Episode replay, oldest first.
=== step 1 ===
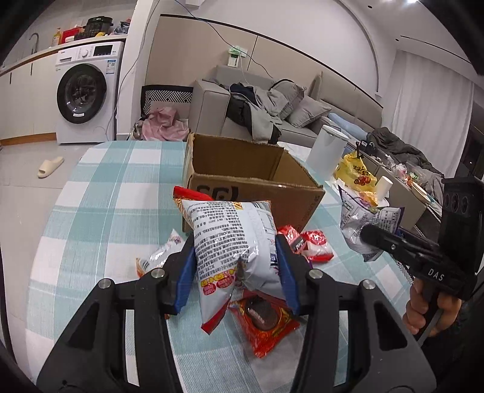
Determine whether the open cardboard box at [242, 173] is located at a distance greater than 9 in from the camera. yes
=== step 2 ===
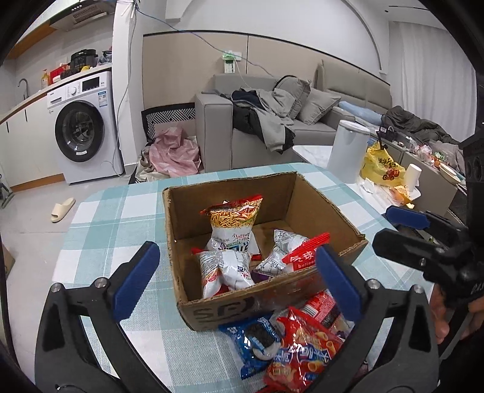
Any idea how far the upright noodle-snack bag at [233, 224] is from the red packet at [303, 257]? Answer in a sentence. The upright noodle-snack bag at [233, 224] and the red packet at [303, 257] sit about 5 in from each other.
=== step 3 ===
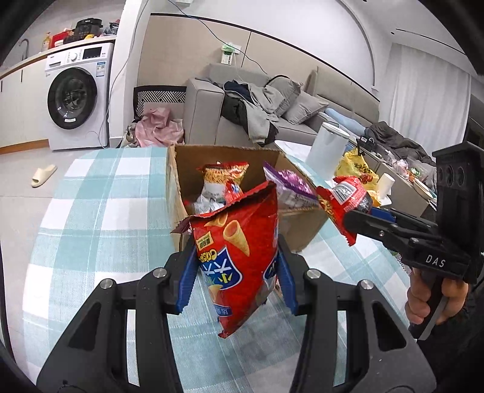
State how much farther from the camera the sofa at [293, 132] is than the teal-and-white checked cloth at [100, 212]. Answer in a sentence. Along the viewing axis, the sofa at [293, 132] lies beyond the teal-and-white checked cloth at [100, 212] by 59 in.
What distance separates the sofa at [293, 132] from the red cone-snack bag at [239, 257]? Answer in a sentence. Between the sofa at [293, 132] and the red cone-snack bag at [239, 257], the distance is 75 in.
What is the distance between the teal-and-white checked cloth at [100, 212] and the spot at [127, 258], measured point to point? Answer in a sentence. The distance of the teal-and-white checked cloth at [100, 212] from the spot at [127, 258] is about 5 in.
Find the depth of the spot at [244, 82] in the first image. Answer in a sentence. The scene depth at the spot at [244, 82] in the first image is 87 in.
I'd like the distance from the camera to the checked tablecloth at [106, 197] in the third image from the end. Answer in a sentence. The scene depth at the checked tablecloth at [106, 197] in the third image from the end is 13 in.
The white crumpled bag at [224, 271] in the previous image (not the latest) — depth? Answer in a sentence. Looking through the camera, the white crumpled bag at [224, 271] in the previous image (not the latest) is about 8 in away.
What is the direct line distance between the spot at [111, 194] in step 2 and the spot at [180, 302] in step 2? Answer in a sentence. Taking depth into account, the spot at [111, 194] in step 2 and the spot at [180, 302] in step 2 are 19 in apart.
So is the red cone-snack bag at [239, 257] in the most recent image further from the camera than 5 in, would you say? no
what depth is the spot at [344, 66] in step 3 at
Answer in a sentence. By my estimate, the spot at [344, 66] in step 3 is 98 in from the camera.
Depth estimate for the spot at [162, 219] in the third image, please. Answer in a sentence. The distance between the camera and the spot at [162, 219] in the third image comes out to 13 in.
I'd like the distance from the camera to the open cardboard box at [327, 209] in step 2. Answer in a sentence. The open cardboard box at [327, 209] in step 2 lies at roughly 11 in from the camera.
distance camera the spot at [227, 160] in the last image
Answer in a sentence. The scene depth at the spot at [227, 160] in the last image is 15 in.
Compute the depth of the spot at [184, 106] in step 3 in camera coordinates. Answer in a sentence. Looking through the camera, the spot at [184, 106] in step 3 is about 80 in away.
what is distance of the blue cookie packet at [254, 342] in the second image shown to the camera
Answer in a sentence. The distance between the lens and the blue cookie packet at [254, 342] in the second image shown is 7 in.
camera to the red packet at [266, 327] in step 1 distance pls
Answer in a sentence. From where the picture was taken, the red packet at [266, 327] in step 1 is about 7 in away.
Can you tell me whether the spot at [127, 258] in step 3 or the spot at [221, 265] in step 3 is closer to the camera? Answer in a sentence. Between the spot at [127, 258] in step 3 and the spot at [221, 265] in step 3, the lens is nearest to the spot at [221, 265] in step 3.
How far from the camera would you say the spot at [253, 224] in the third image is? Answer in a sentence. The spot at [253, 224] in the third image lies at roughly 4 in from the camera.
